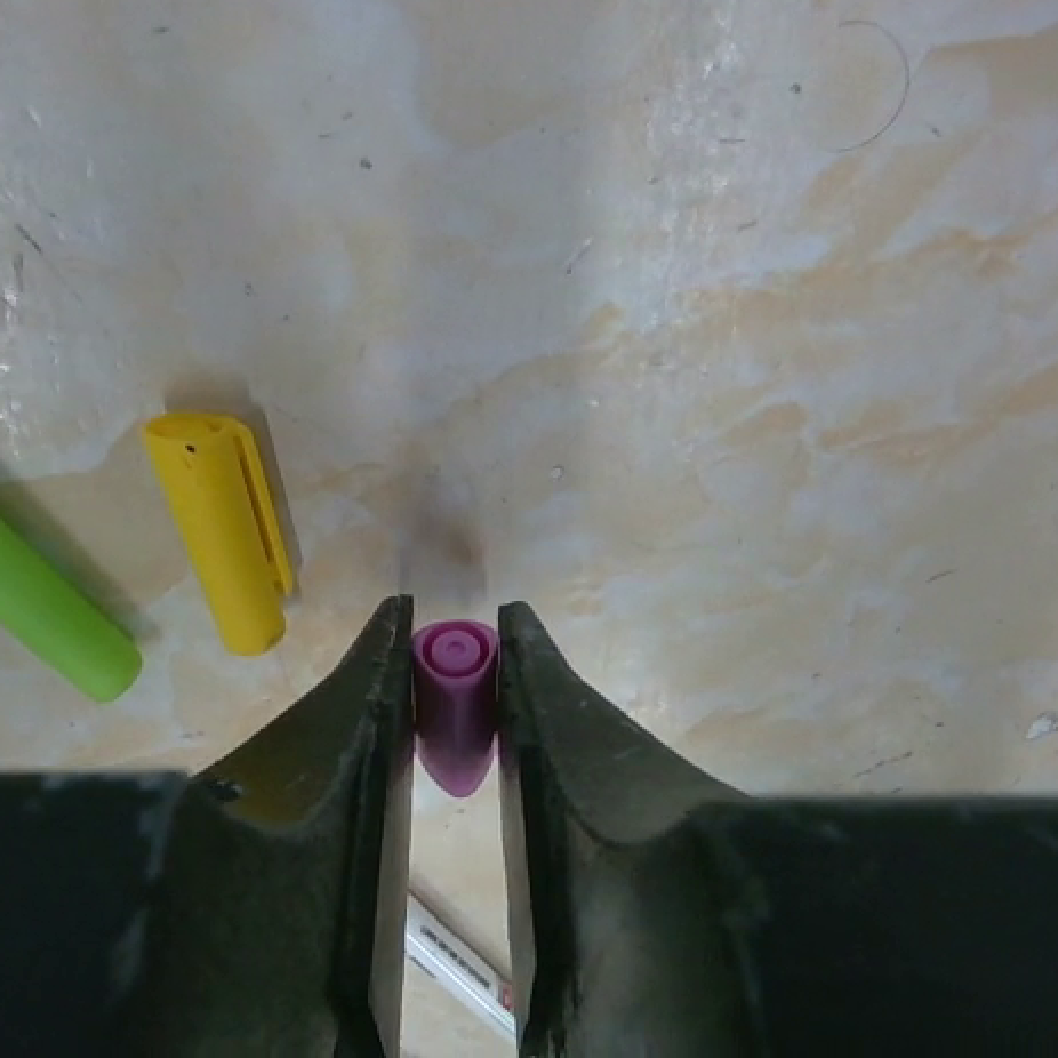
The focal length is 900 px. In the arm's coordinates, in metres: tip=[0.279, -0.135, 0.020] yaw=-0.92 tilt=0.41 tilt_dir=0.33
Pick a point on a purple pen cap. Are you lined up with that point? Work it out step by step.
Purple pen cap: at (455, 652)
Going straight down, the gripper lands at: (460, 625)
Offset right in the picture ≈ -0.004 m
Offset up in the picture ≈ 0.010 m, ignoring height (the point only appears below the landing spot because of the viewpoint)
Picture right, in the arm's axes = (cos(yaw), sin(yaw)) = (cos(-0.92), sin(-0.92)) = (0.606, -0.796)
Picture up, in the arm's axes = (-sin(yaw), cos(yaw)) = (0.796, 0.606)
Move = offset right × picture right + offset up × picture up = -0.004 × (0.606, -0.796) + 0.010 × (0.796, 0.606) = (0.006, 0.009) m
Target = tip + move = (0.279, -0.135) + (0.006, 0.009) = (0.285, -0.126) m
Length of the move = √(0.006² + 0.009²) = 0.011 m
Lined up (within 0.02 m)? 0.011 < 0.02, so yes
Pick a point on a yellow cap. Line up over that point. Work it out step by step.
Yellow cap: at (206, 462)
Going straight down, the gripper lands at: (460, 625)
Offset right in the picture ≈ -0.036 m
Offset up in the picture ≈ 0.035 m
Picture right, in the arm's axes = (cos(yaw), sin(yaw)) = (cos(-0.92), sin(-0.92)) = (0.606, -0.796)
Picture up, in the arm's axes = (-sin(yaw), cos(yaw)) = (0.796, 0.606)
Move = offset right × picture right + offset up × picture up = -0.036 × (0.606, -0.796) + 0.035 × (0.796, 0.606) = (0.006, 0.050) m
Target = tip + move = (0.279, -0.135) + (0.006, 0.050) = (0.285, -0.085) m
Length of the move = √(0.006² + 0.050²) = 0.050 m
Lined up before moving (within 0.02 m)? 0.050 ≥ 0.02, so no
